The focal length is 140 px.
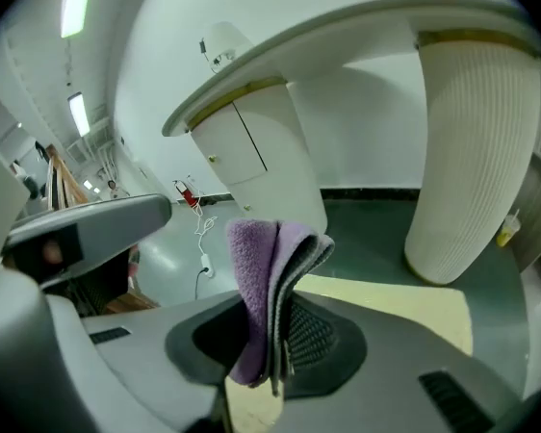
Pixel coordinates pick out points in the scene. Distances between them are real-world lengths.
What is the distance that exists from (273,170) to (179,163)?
1.67 meters

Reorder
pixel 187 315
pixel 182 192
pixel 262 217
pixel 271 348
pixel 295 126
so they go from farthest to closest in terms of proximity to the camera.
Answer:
pixel 182 192
pixel 262 217
pixel 295 126
pixel 271 348
pixel 187 315

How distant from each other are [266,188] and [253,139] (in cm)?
16.2

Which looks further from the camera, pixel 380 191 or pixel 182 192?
pixel 182 192

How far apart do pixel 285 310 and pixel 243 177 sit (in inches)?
16.79

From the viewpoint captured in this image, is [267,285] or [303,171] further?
[303,171]

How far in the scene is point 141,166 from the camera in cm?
246.1

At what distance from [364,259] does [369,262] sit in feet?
0.08

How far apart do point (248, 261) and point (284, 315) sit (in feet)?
0.15

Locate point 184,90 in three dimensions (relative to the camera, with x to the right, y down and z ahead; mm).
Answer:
(-649, -964, 803)

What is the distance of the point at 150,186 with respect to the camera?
299.0 cm

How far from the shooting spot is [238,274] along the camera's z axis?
0.09 metres

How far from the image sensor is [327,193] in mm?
933

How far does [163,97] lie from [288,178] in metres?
1.48

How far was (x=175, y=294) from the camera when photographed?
2.867 feet

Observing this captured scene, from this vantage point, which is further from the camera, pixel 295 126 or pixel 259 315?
pixel 295 126

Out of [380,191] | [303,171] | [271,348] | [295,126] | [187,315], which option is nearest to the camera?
[187,315]

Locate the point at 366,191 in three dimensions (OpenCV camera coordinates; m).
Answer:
(0.569, -0.151, 0.775)

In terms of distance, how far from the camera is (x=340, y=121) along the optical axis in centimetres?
59.6

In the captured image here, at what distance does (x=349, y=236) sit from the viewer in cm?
69.8

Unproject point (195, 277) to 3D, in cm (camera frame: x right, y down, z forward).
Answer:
(-53.7, 44.3, 93.5)

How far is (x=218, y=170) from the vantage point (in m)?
0.47

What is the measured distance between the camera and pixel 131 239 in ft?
0.23
